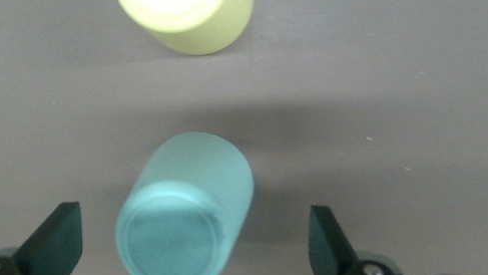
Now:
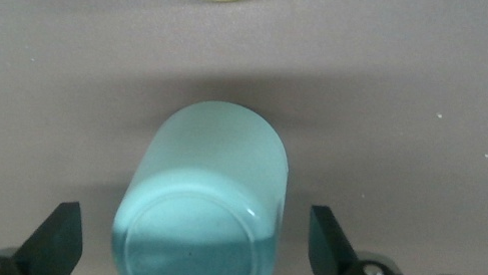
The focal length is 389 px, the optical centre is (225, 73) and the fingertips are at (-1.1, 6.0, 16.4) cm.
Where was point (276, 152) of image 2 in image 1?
[240, 168]
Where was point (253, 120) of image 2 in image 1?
[223, 145]
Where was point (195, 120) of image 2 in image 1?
[179, 147]
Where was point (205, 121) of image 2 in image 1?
[186, 147]
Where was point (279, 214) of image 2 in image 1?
[242, 215]
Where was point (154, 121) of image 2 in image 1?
[149, 148]
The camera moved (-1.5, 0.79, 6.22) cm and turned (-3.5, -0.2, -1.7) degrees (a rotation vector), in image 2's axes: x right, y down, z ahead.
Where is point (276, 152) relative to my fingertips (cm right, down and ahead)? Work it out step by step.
Same point in image 1: (240, 168)
Lens distortion: small
Without the rotation = (240, 168) rotated by (3.5, 0.2, 1.7) degrees = (239, 144)
Shift in x = 239 - 276 = -37 px
Pixels from centre = 239 - 225 = 14 px
Depth = (focal length * move right - pixels from centre * move ahead) / shift = (389 * (-1.5) - 14 * 6.22) / (-37) = (-583.5 - 87.08) / (-37) = -670.58 / (-37) = 18.1 cm
Right of the camera = (x - centre x) * depth / focal length = (276 - 225) * 18.1 / 389 = 2.4 cm
Down from the camera = (y - centre y) * depth / focal length = (152 - 73) * 18.1 / 389 = 3.7 cm
From the fingertips = (right, down, depth) - fingertips = (2.4, 3.7, 18.1) - (-1.1, 6.0, 16.4) = (3.5, -2.3, 1.7) cm
If I closed now, would that point be between the fingertips? no
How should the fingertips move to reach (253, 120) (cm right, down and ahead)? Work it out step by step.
Same point in image 1: (223, 145)
Lens distortion: small
Without the rotation = (223, 145) rotated by (3.5, 0.2, 1.7) degrees = (223, 121)
Shift in x = 223 - 253 = -30 px
Pixels from centre = 223 - 225 = -2 px
Depth = (focal length * move right - pixels from centre * move ahead) / shift = (389 * (-1.5) - (-2) * 6.22) / (-30) = (-583.5 - (-12.44)) / (-30) = -571.06 / (-30) = 19.0 cm
Right of the camera = (x - centre x) * depth / focal length = (253 - 225) * 19.0 / 389 = 1.4 cm
Down from the camera = (y - centre y) * depth / focal length = (120 - 73) * 19.0 / 389 = 2.3 cm
From the fingertips = (right, down, depth) - fingertips = (1.4, 2.3, 19.0) - (-1.1, 6.0, 16.4) = (2.5, -3.7, 2.6) cm
If I closed now, would that point be between the fingertips? no
